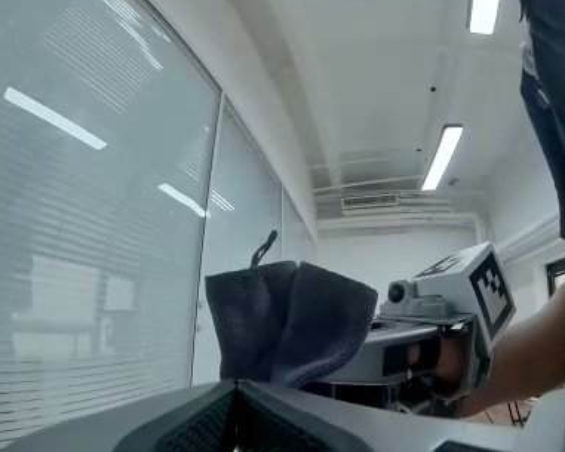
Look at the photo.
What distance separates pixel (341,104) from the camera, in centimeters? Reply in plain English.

From the viewpoint of this photo, pixel (341,104) is 250 centimeters away.

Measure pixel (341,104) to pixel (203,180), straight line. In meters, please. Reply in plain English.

Going straight from pixel (341,104) to pixel (203,180) covers 2.19 meters.

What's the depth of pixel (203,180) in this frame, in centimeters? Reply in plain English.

The z-distance from the camera to pixel (203,180) is 95 centimeters.

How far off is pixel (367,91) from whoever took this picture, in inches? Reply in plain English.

The distance between the lens and pixel (367,91) is 91 inches.

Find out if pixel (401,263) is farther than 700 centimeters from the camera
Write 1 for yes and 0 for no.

0

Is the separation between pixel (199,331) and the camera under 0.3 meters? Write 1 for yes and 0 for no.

0

